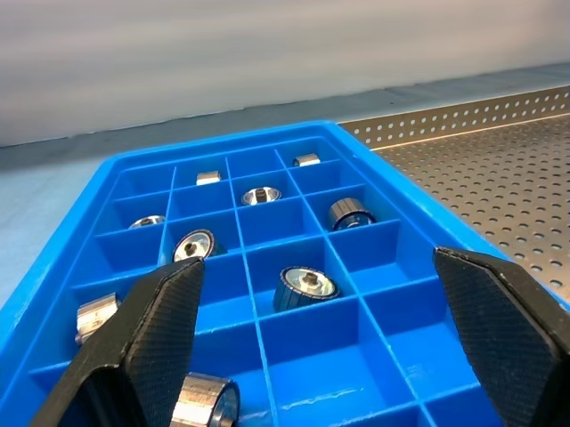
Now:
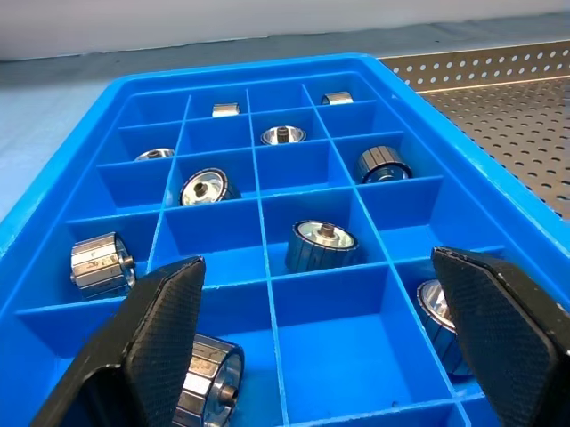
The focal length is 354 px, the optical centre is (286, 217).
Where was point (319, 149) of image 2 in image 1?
[293, 205]
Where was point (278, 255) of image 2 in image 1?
[265, 303]
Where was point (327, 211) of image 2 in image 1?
[305, 258]
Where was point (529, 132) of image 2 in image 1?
[475, 176]
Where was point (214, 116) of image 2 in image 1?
[198, 183]
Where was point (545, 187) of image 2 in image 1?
[492, 221]
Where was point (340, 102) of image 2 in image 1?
[309, 163]
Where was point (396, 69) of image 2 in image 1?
[357, 131]
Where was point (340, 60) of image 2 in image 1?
[306, 128]
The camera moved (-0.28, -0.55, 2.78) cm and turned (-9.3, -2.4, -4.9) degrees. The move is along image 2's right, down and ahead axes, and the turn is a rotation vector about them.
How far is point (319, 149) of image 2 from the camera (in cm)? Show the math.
Same point in image 1: (293, 205)
Lens distortion: small
Corrected for the turn = (293, 205) rotated by (9.3, 2.4, 4.9) degrees = (312, 148)
Parallax in x = 312 - 319 = -7 px, too small to triangulate
Depth by eye ~ 23.5 cm
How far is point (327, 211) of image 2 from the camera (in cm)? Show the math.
Same point in image 1: (305, 258)
Lens distortion: small
Corrected for the turn = (305, 258) rotated by (9.3, 2.4, 4.9) degrees = (319, 203)
Parallax in x = 319 - 327 = -8 px, too small to triangulate
Depth by eye ~ 19.7 cm
